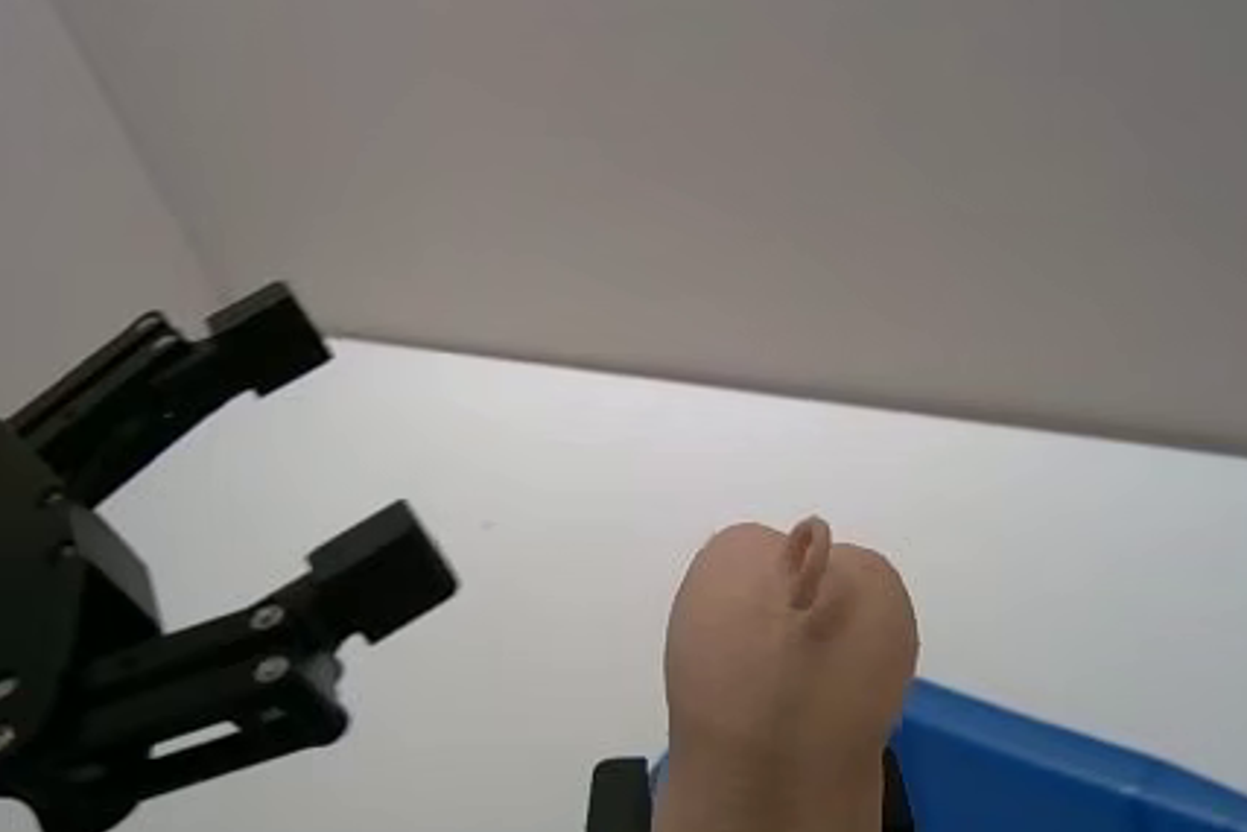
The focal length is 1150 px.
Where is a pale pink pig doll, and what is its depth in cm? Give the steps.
Pixel: (789, 649)
Endpoints: (670, 769), (880, 786)
Size in the image = √((880 - 670)² + (786 - 769)²) = 211 px
Actual size ≈ 2.6 cm
Distance = focal length × actual size / size in the image = 1150 × 2.6 / 211 = 14.2 cm
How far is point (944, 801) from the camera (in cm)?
34.6
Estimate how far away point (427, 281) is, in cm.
76.5
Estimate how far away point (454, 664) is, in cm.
52.9
